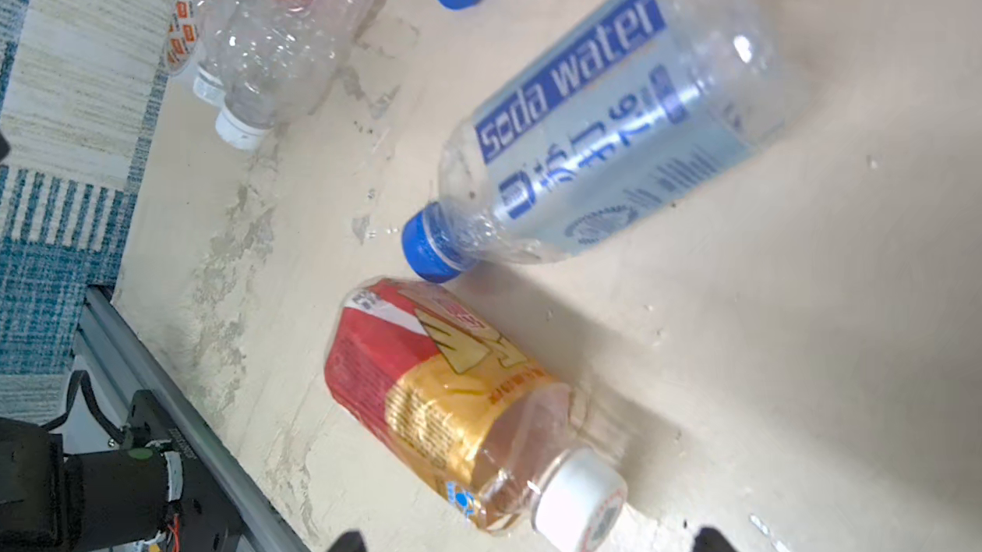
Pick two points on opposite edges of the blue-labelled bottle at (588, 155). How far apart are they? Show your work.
Physical size ≈ 15.6 cm
Opposite edges: (441, 282), (760, 7)
Apparent size = √((760 - 441)² + (282 - 7)²) = 421 px
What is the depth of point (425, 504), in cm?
26.0
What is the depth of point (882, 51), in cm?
16.9
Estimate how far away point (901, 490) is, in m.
0.152
